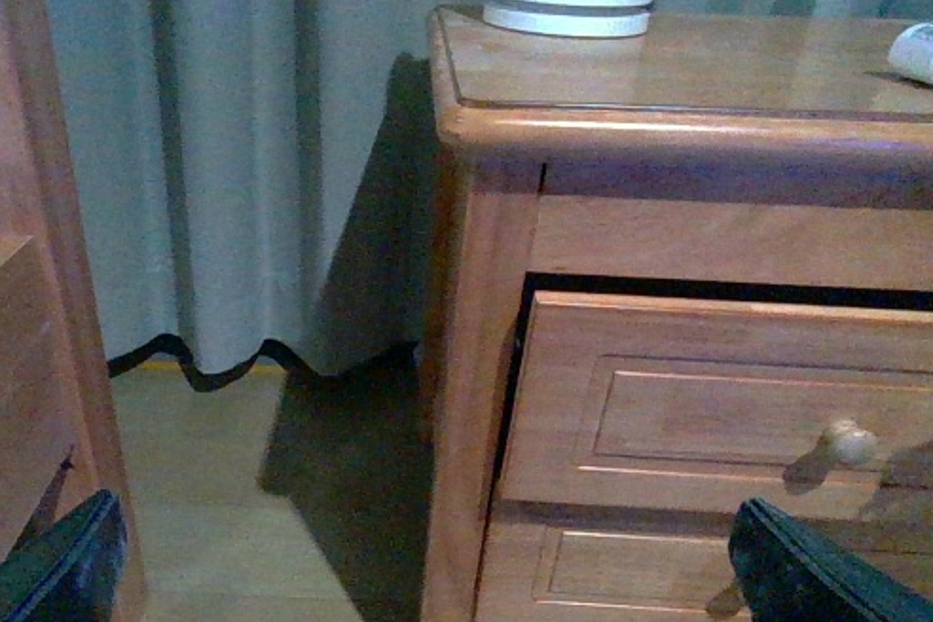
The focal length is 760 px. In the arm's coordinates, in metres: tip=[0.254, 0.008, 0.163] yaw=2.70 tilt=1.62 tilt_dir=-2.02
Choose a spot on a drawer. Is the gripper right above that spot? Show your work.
Drawer: pixel (657, 402)
Going straight down, the gripper lands: below the picture
Gap right in the picture ≈ 0.176 m
Gap up in the picture ≈ 0.308 m
Picture right, in the arm's axes = (cos(yaw), sin(yaw)) = (cos(2.70), sin(2.70)) = (-0.904, 0.427)
Picture up, in the arm's axes = (-sin(yaw), cos(yaw)) = (-0.427, -0.904)
Move = gap right × picture right + gap up × picture up = 0.176 × (-0.904, 0.427) + 0.308 × (-0.427, -0.904) = (-0.291, -0.203) m
Goal = tip + move = (0.254, 0.008) + (-0.291, -0.203) = (-0.037, -0.195) m
Length of the move = √((-0.291)² + (-0.203)²) = 0.355 m
Lined up (within 0.02 m)? 0.355 ≥ 0.02, so no
